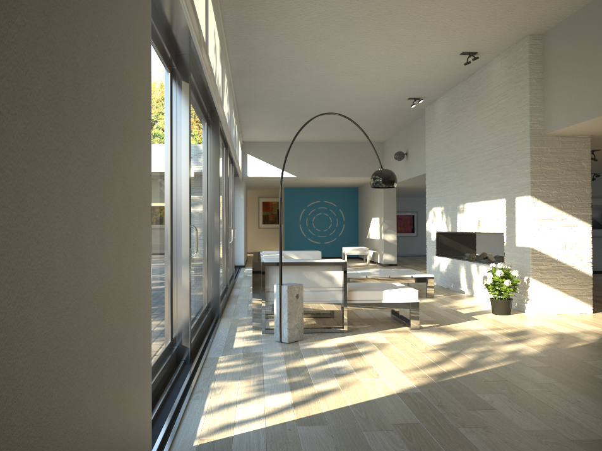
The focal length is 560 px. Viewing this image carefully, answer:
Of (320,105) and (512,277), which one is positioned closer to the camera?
(512,277)

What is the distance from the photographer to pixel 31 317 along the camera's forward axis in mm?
968

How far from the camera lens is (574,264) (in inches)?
241

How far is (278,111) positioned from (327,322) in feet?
17.6

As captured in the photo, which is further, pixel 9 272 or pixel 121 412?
pixel 121 412

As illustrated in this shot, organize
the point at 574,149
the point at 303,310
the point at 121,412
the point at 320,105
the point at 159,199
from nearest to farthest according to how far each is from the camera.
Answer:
1. the point at 121,412
2. the point at 159,199
3. the point at 303,310
4. the point at 574,149
5. the point at 320,105

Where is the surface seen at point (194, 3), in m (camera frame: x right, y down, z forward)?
(-0.63, -1.33, 3.32)

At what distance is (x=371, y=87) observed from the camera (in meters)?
8.40

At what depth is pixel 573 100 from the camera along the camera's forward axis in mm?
5529

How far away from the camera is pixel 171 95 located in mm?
3977

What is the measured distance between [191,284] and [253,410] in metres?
1.75

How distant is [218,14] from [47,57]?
15.1ft

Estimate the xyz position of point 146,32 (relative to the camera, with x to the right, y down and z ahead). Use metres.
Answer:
(-0.55, -0.69, 1.98)

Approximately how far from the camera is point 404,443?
248cm

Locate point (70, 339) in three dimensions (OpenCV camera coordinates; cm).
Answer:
(-48, 24, 117)

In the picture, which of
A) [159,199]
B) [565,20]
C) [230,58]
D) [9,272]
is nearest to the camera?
[9,272]

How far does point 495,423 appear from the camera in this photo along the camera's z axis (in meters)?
2.72

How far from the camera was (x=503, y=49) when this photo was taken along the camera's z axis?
6.62m

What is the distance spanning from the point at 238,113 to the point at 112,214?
351 inches

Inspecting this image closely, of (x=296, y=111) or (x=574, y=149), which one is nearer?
(x=574, y=149)

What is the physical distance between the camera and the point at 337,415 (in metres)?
2.83

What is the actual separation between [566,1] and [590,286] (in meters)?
2.98

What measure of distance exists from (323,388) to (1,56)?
281 centimetres
